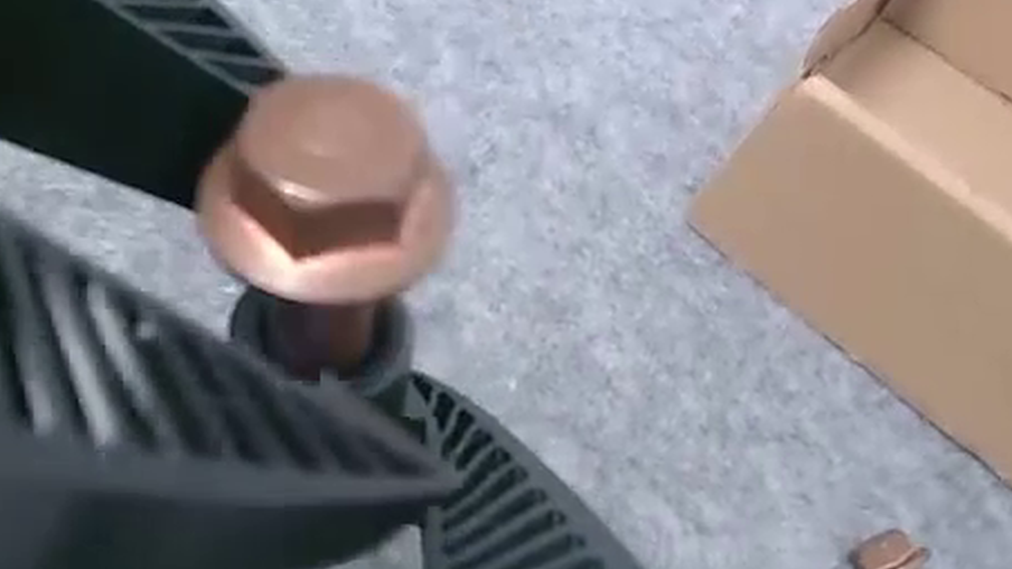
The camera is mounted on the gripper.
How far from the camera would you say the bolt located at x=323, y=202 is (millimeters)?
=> It's about 75 millimeters away.
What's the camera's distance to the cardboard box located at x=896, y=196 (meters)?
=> Estimated at 0.280 meters.
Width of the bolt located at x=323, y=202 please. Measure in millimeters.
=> I'd estimate 19 millimeters.
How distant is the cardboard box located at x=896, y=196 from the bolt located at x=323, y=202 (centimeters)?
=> Looks like 25.2 centimeters.
